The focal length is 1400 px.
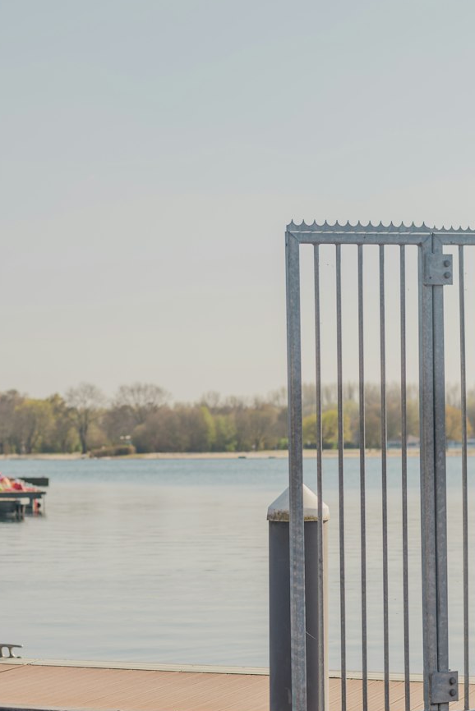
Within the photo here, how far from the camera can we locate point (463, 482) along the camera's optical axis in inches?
329

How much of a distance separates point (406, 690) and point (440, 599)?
0.56 metres

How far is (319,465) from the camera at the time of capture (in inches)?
318

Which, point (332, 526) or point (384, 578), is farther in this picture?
point (332, 526)

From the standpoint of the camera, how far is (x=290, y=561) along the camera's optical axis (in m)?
8.08

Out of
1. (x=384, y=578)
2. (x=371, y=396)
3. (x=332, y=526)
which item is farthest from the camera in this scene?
(x=332, y=526)

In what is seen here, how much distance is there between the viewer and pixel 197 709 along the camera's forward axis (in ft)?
31.6

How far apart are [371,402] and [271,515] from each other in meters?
2.95

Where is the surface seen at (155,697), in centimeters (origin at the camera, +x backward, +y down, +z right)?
(-1007, 250, -59)

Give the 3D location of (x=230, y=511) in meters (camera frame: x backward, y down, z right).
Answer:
(-71.05, 7.94, -0.35)

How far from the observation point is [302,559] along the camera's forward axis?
26.3ft

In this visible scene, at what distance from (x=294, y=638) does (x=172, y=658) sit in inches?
461

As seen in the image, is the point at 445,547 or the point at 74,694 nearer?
the point at 445,547

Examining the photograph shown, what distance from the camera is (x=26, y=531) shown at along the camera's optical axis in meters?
55.6

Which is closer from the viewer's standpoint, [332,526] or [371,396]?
[371,396]

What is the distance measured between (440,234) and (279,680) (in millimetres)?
2802

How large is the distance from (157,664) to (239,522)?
48.2 meters

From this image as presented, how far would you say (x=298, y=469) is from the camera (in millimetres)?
7914

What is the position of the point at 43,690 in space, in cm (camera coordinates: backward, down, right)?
(-1053, 256, -148)

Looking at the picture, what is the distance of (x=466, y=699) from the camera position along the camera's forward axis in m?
8.07

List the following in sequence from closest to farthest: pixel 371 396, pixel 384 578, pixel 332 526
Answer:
pixel 384 578
pixel 371 396
pixel 332 526

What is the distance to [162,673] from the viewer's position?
37.0 feet

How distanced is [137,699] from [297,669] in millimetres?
2293
